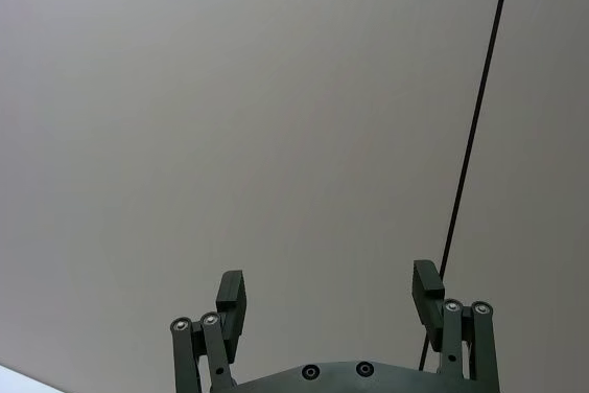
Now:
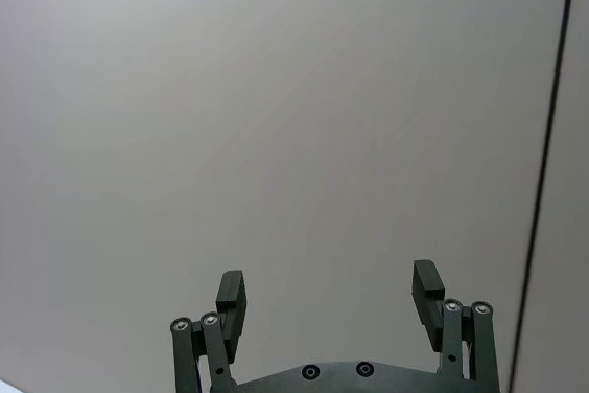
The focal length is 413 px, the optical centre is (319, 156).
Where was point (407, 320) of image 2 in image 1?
[348, 254]
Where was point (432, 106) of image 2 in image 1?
[382, 53]
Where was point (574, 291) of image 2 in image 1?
[495, 225]
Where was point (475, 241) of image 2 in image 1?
[413, 181]
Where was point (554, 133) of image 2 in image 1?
[488, 83]
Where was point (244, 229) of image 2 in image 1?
[193, 169]
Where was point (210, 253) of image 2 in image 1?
[157, 193]
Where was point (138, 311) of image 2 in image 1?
[78, 253]
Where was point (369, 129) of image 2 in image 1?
[321, 72]
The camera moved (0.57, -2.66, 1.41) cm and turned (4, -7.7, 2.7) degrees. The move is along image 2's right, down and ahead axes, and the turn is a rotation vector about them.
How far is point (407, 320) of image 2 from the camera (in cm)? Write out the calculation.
Match in image 1: (348, 254)
Lens distortion: small
With the camera's turn undone = (348, 254) rotated by (-4, 7.7, -2.7) degrees = (411, 284)
Disparity in y = 284 - 320 = -36 px
Pixels from centre = 284 - 156 = 128 px
Depth = (focal length × move down - pixels from centre × move ahead) / disparity = (413 × (-2.66) - 128 × 1.41) / (-36) = (-1098.58 - 180.48) / (-36) = -1279.06 / (-36) = 35.5 cm
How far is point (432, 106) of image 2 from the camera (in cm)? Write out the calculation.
Match in image 1: (382, 53)
Lens distortion: small
With the camera's turn undone = (382, 53) rotated by (-4, 7.7, -2.7) degrees = (435, 76)
Disparity in y = 76 - 106 = -30 px
Pixels from centre = 76 - 156 = -80 px
Depth = (focal length × move down - pixels from centre × move ahead) / disparity = (413 × (-2.66) - (-80) × 1.41) / (-30) = (-1098.58 - (-112.8)) / (-30) = -985.78 / (-30) = 32.9 cm
